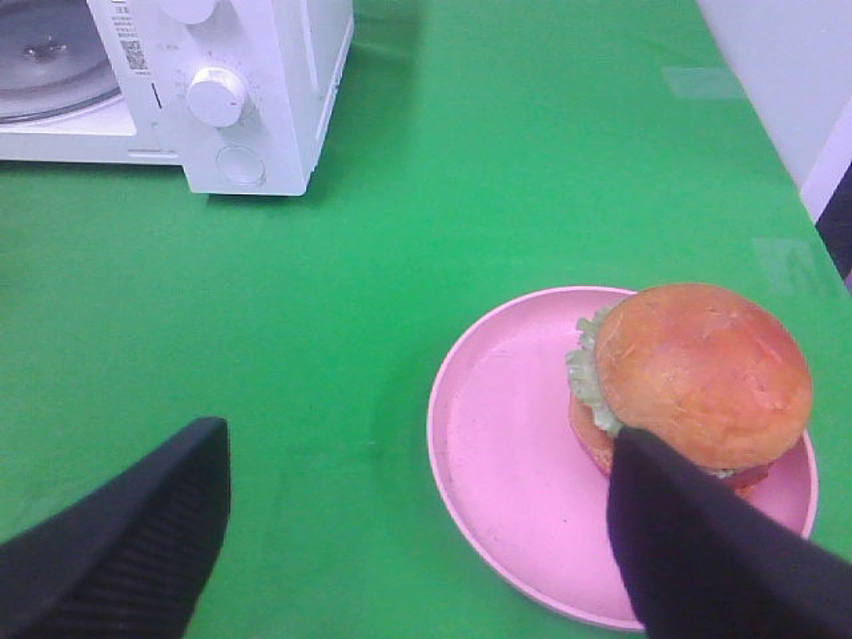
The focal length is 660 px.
Question: Which way should the end effector shift to line up with the pink plate at (522, 489), left or right? Tell me briefly.
Answer: Right!

Question: Which way should the end effector shift to line up with the white dial at (217, 93), left or right? Tell me briefly.
Answer: Left!

Question: Which way should the end effector shift to line up with the round button at (241, 165), left or right? Tell me briefly.
Answer: Left!

Question: Which way should the end effector shift to line up with the burger at (687, 362), left or right? Tell me briefly.
Answer: Right!

Question: distance from camera to the pink plate at (522, 489)? Give it in inches. Tell me briefly.
Answer: Close to 14.2 in.

Question: Up or down, and how much, to bring the fingers in line with the pink plate at (522, 489) in the wrist camera picture? Give it in inches. Tell me briefly.
Answer: You need 6.1 in down.

Question: From the tips of the fingers, how far forward along the approach axis is the white dial at (217, 93)? Give it in inches. Tell me briefly.
Answer: 14.1 in forward.

